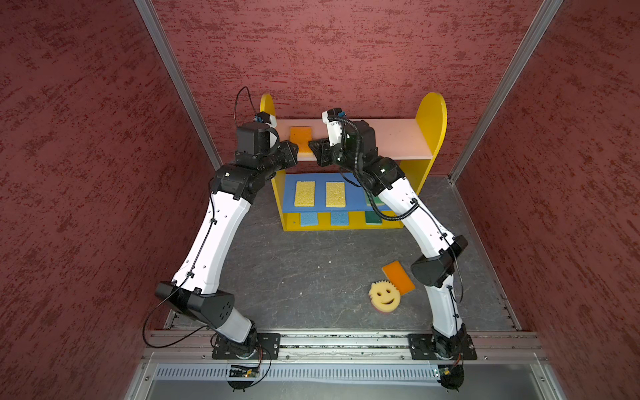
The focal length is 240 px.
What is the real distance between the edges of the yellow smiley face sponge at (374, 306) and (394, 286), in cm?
9.7
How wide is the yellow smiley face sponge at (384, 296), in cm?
10.8
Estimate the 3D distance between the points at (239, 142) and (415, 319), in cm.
77.5
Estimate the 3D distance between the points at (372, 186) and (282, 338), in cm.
58.5
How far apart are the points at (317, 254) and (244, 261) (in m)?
0.28
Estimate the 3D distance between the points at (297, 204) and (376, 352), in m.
0.55
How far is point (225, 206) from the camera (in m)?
0.45
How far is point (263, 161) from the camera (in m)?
0.54
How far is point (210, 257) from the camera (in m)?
0.42
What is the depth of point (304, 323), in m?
0.80
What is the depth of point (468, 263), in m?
0.94
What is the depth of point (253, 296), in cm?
85.2
